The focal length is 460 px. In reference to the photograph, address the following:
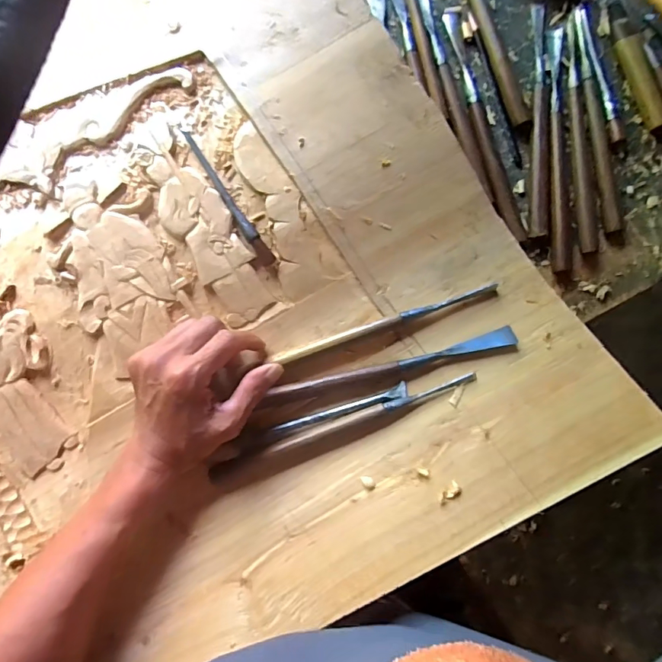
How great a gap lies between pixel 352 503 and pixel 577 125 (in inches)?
17.20

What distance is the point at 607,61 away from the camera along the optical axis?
0.49 metres

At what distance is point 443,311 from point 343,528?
8.48 inches

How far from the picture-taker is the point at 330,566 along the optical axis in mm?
389

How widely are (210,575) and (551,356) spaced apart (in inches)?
14.43

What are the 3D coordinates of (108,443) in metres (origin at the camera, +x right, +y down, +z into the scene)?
(-0.217, 0.110, 0.434)

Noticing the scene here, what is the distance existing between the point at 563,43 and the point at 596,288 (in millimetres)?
259

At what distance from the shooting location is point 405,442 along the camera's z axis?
412 millimetres

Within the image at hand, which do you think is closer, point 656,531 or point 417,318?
point 417,318

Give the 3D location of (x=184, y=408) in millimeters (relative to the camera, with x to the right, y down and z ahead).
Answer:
(-118, 63, 362)

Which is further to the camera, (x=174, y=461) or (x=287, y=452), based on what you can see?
(x=287, y=452)

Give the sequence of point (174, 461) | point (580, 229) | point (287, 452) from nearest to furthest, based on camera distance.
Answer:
1. point (174, 461)
2. point (287, 452)
3. point (580, 229)

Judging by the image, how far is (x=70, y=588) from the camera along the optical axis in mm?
342

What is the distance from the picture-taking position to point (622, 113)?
19.25 inches

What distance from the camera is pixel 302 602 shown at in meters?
0.38

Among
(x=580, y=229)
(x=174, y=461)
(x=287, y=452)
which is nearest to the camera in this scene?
(x=174, y=461)

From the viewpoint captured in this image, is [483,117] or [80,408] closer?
[80,408]

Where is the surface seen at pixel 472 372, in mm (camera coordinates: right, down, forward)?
(129, 39, 419)

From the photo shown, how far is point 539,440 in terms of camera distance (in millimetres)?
393

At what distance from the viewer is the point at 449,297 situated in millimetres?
430

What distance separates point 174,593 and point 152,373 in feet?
0.68

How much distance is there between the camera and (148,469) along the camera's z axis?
37.3cm

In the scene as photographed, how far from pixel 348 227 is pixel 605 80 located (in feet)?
1.03
